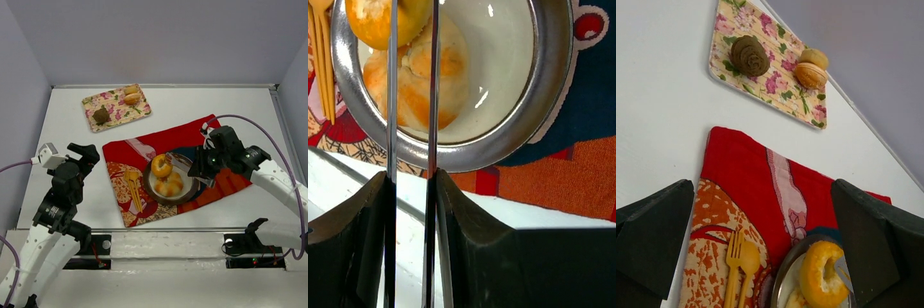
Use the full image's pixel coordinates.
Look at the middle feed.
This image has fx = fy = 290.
Is the golden bread roll seen at (450, 78) sitting left or right of the fingertips?
right
Is the metal bowl seen at (468, 158) sitting left or right of the fingertips?
right
Quick check: fingertips to the metal bowl seen at (468, 158), along the approach axis, how far? No need to be exact.
~7 cm
